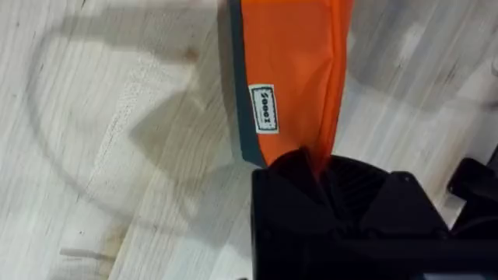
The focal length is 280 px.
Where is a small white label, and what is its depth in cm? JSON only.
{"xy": [261, 90], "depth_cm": 20.8}
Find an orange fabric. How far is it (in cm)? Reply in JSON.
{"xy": [294, 28], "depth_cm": 17.1}
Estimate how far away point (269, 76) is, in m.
0.201
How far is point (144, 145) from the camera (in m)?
0.244
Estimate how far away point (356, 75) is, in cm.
27.8
